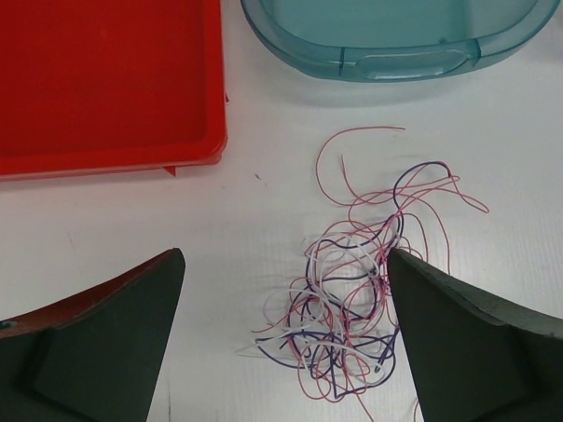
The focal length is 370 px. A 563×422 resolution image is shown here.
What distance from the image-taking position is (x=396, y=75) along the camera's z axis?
275mm

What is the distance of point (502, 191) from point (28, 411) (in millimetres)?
369

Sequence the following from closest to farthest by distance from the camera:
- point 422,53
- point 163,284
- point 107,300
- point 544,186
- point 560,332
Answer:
point 560,332, point 107,300, point 163,284, point 422,53, point 544,186

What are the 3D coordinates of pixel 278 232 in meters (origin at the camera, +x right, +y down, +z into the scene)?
(-0.006, 0.020, 0.335)

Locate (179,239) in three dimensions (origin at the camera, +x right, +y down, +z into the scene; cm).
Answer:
(-9.8, 2.8, 33.8)

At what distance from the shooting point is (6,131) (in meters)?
0.359

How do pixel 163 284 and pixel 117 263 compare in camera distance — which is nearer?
pixel 163 284

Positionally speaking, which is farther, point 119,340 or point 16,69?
point 16,69

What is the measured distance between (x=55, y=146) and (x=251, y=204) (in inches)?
7.97

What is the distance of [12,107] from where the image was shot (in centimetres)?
36.3

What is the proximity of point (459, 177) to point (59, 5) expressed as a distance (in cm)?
44.0

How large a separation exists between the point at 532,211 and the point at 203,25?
329 millimetres

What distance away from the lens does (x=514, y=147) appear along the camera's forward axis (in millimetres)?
336

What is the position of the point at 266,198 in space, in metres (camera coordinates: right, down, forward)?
(-0.017, -0.011, 0.341)

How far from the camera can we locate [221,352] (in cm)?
32.2

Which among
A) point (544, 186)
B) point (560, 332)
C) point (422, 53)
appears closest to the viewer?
point (560, 332)

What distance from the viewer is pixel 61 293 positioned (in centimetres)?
33.4

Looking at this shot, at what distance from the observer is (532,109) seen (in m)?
0.340

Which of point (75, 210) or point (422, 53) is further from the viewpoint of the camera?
point (75, 210)

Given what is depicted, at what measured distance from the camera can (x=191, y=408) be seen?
316 millimetres

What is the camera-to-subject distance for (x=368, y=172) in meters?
0.340

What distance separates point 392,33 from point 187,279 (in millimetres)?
312
